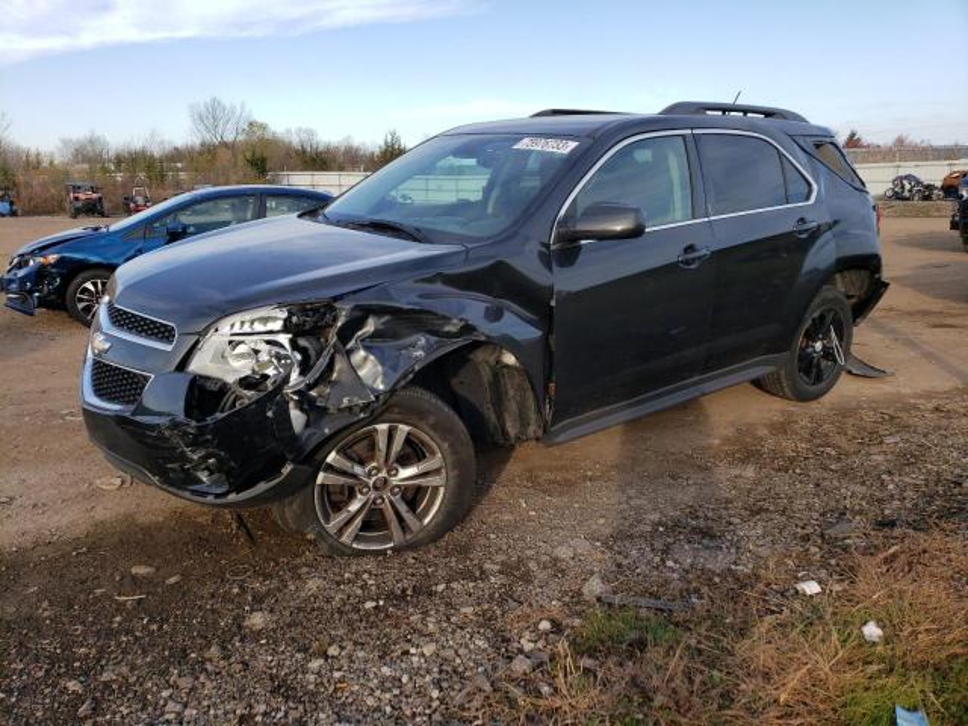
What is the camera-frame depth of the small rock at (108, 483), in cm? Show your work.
Edge pixels: (95, 485), (125, 482)
True span across the view ~ 16.4 cm
Apparent span = sqrt((125 - 95)**2 + (485 - 482)**2) = 30 px
Focal length ~ 810 px
Distance from the camera = focal length * true span / apparent span = 810 * 16.4 / 30 = 442.8 cm
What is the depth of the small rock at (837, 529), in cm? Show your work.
Edge pixels: (824, 537), (855, 523)
True span across the view ~ 15.8 cm
Apparent span = sqrt((855 - 824)**2 + (537 - 523)**2) = 34 px
Distance from the camera = focal length * true span / apparent span = 810 * 15.8 / 34 = 376.4 cm
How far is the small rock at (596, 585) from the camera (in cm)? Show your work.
Edge pixels: (584, 597), (604, 580)
True span across the view ~ 10.7 cm
Apparent span = sqrt((604 - 584)**2 + (597 - 580)**2) = 26 px
Distance from the camera = focal length * true span / apparent span = 810 * 10.7 / 26 = 333.3 cm
